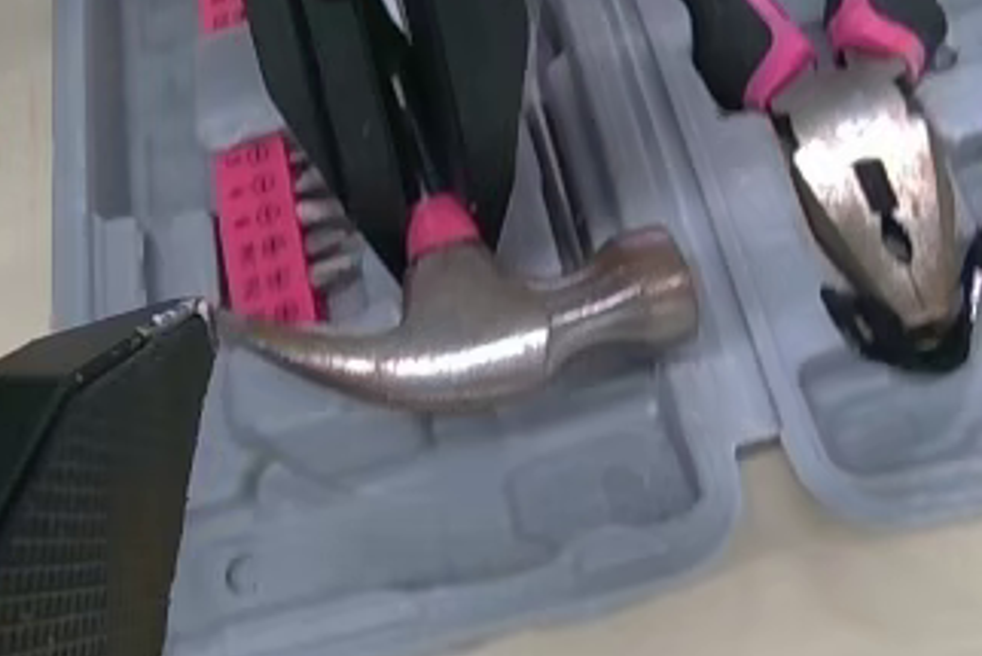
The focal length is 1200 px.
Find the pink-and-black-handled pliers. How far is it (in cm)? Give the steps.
Pixel: (867, 163)
Opposite edges: (711, 92), (944, 11)
Size in the image = √((944 - 711)² + (92 - 11)²) = 247 px
True size ≈ 4.8 cm
Depth = focal length × true size / size in the image = 1200 × 4.8 / 247 = 23.3 cm
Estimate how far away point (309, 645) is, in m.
0.195
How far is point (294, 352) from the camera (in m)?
0.181
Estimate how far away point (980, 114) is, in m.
0.225
